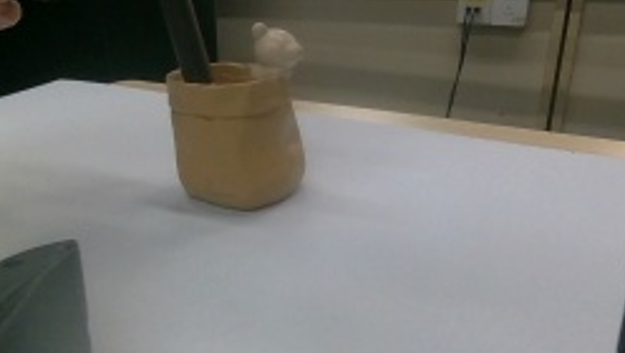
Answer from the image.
Which one's further back, the point at (x=515, y=97) or the point at (x=369, y=255)?
A) the point at (x=369, y=255)
B) the point at (x=515, y=97)
Answer: B)
Now find how far the point at (x=147, y=44) is from the point at (x=283, y=21).
A) 0.7 feet
B) 1.5 feet
Answer: B)
Kindly provide the distance between the point at (x=588, y=124) and the point at (x=510, y=152).
A) 3.8 feet
B) 1.8 feet
Answer: A)
Work out how far the point at (x=588, y=124) is from the camera's viewpoint.
A) 1.3 feet
B) 0.7 feet
C) 2.5 feet
D) 4.7 feet
Answer: D)
Give the 3D distance separating the point at (x=200, y=301) and the point at (x=515, y=97).
A) 0.8 feet
B) 4.5 feet
C) 2.6 feet
D) 1.4 feet
Answer: B)
Camera-wise, the point at (x=147, y=44) or the point at (x=283, y=21), which is closer?
A) the point at (x=283, y=21)
B) the point at (x=147, y=44)
Answer: B)
Estimate the camera's range to the point at (x=510, y=152).
A) 3.8 feet
B) 1.3 feet
C) 0.8 feet
D) 2.3 feet
Answer: B)
